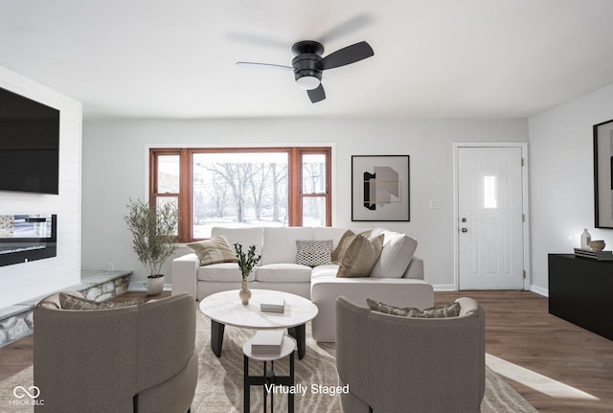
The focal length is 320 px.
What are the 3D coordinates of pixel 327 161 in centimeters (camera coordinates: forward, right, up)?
(484, 31, 67)

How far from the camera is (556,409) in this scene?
1.88 metres

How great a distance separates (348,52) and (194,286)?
2.94 meters

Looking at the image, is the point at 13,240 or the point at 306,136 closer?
the point at 13,240

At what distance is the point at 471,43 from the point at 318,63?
1246 mm

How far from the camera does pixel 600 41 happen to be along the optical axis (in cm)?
258

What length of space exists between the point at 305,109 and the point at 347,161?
97 centimetres

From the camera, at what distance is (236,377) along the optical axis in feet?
7.25

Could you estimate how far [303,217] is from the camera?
15.9 ft

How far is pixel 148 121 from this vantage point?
15.8 feet

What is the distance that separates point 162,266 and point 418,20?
442 cm

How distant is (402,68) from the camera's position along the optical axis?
3.06 m

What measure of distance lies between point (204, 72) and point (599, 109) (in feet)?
14.0

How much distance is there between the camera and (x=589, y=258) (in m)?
3.27

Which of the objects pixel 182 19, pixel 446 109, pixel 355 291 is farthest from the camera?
pixel 446 109

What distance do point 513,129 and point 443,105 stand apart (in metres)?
1.38

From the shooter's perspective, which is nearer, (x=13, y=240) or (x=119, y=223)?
(x=13, y=240)

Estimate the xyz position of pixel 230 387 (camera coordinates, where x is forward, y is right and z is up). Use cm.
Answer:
(208, -49, -116)

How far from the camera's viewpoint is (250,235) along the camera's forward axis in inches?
172

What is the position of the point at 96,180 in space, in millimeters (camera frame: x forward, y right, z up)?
(4832, -3143, 387)

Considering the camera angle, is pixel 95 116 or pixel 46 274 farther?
pixel 95 116

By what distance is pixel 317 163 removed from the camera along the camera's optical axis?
4848 millimetres

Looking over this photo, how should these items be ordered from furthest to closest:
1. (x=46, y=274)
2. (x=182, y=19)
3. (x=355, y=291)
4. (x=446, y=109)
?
(x=446, y=109) → (x=46, y=274) → (x=355, y=291) → (x=182, y=19)
